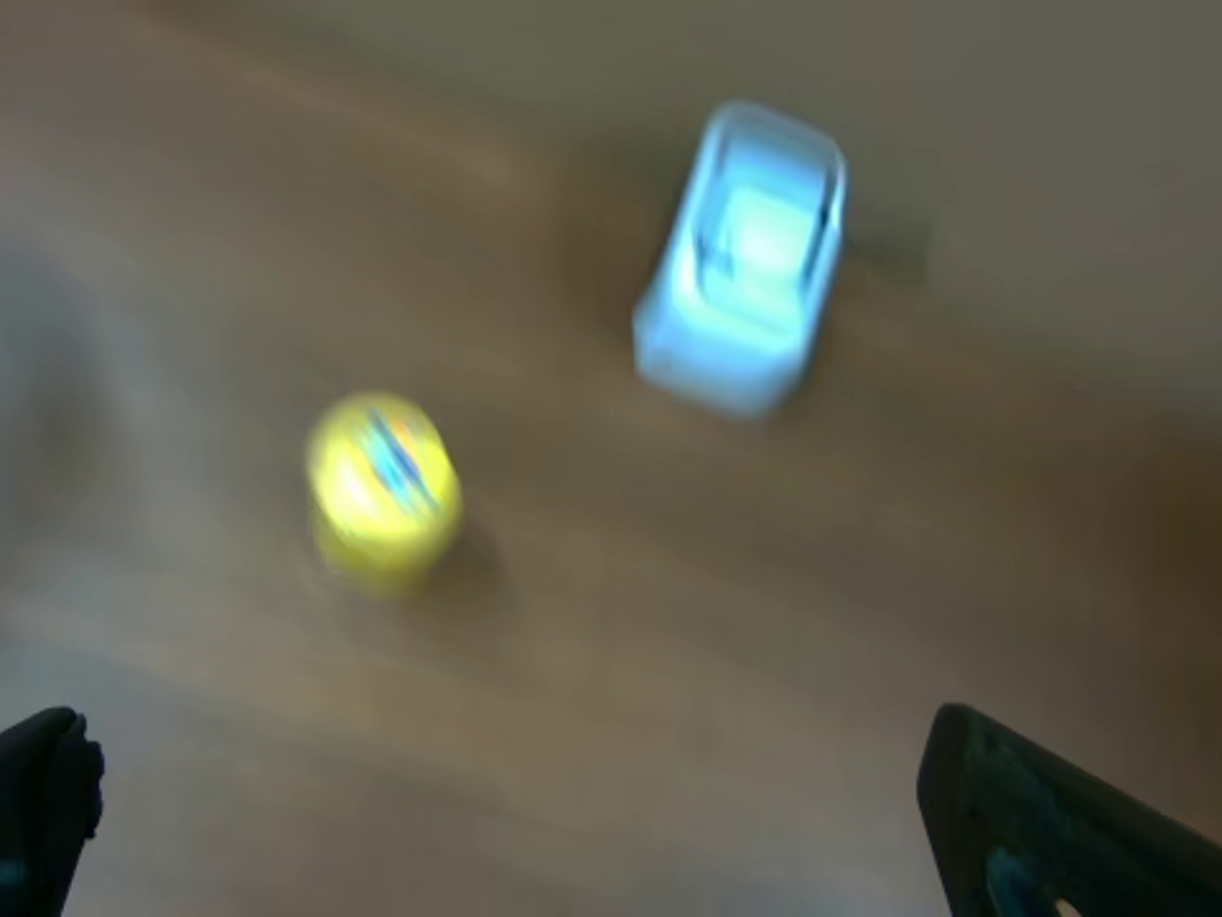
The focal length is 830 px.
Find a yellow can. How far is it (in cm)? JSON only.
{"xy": [383, 475], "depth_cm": 35.0}
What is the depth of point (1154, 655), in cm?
53.9
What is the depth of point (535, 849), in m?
0.399
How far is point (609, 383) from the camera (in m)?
0.517
